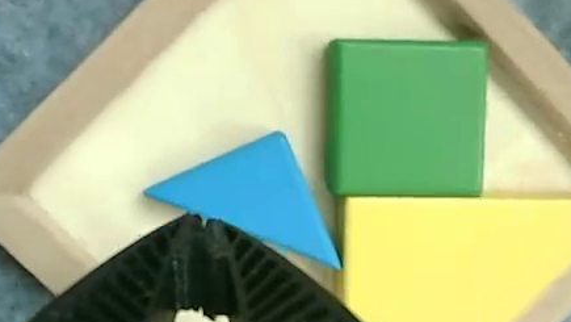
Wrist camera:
1. Gust hitting the green square on its centre-facing side: would it move left or right in the photo? Answer in JSON.
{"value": "right"}
2. The gripper is over the green square and must go to the light blue triangle. Which way across the image should it move, right or left? Answer in JSON.
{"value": "left"}
3. If objects in the photo were listed from top to bottom, which of the green square or the light blue triangle would come later? Answer in JSON.
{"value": "the light blue triangle"}
